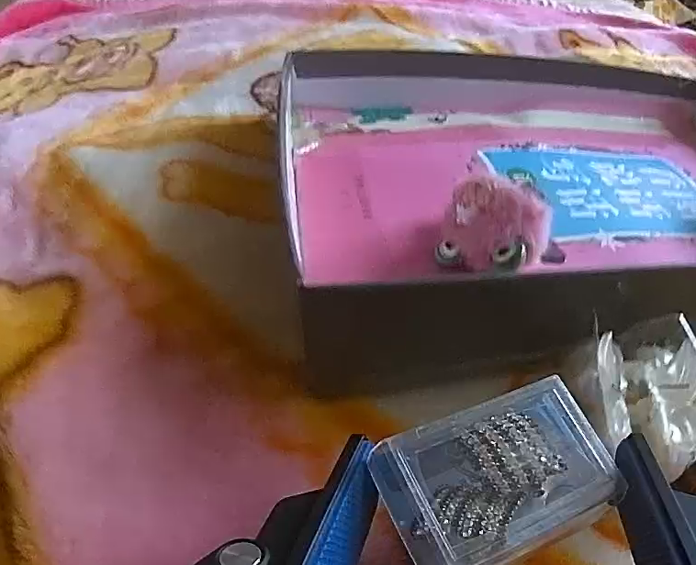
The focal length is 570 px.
Range to the spot at pixel x=602, y=149? Reply in plain English.
Around 30.2 centimeters.
Range to the spot at pixel x=102, y=464? Reply in plain English.
Around 13.7 centimeters.
Range to the spot at pixel x=465, y=288? Reply in plain English.
Around 14.1 centimeters.
Range to the spot at pixel x=515, y=22? Reply in plain English.
Around 58.8 centimeters.
Range to the spot at pixel x=388, y=430? Reply in plain English.
Around 15.2 centimeters.
Range to the spot at pixel x=87, y=398? Reply in plain English.
Around 15.3 centimeters.
From the camera, how far is the spot at pixel x=197, y=185? Reply in plain English.
Depth: 26.0 centimeters.
Please estimate how far the spot at pixel x=87, y=398 lies from the spot at pixel x=102, y=464. Reply in plain English.
~2.4 centimeters
